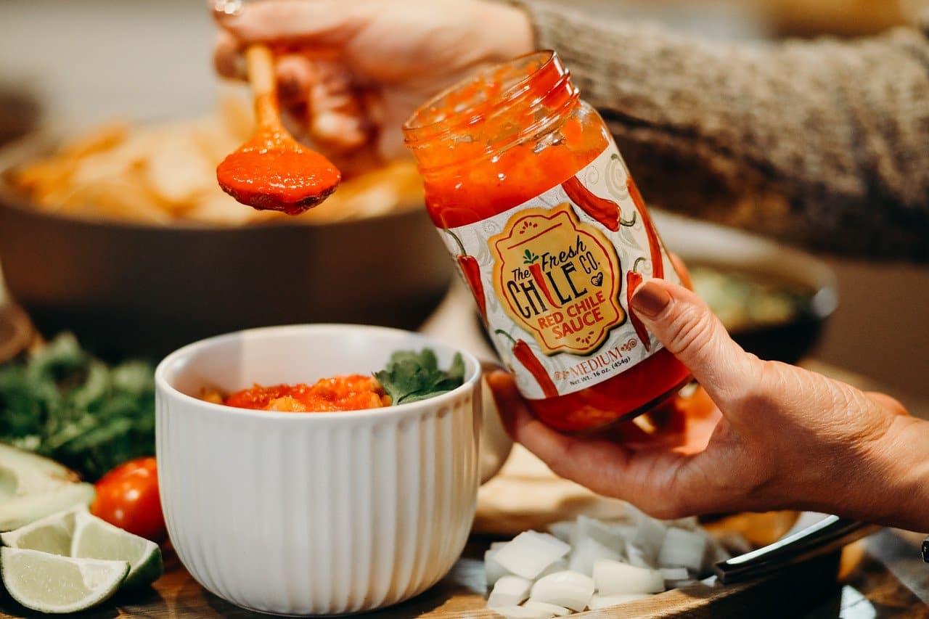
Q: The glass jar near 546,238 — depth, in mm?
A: about 473 mm
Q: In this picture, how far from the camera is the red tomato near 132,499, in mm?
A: about 513 mm
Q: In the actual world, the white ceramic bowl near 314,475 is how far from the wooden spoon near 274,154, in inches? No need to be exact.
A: about 5 in
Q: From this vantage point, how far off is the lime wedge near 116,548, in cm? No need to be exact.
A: about 49 cm
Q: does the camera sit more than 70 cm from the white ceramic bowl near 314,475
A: no
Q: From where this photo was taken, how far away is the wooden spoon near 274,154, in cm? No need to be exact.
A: about 49 cm
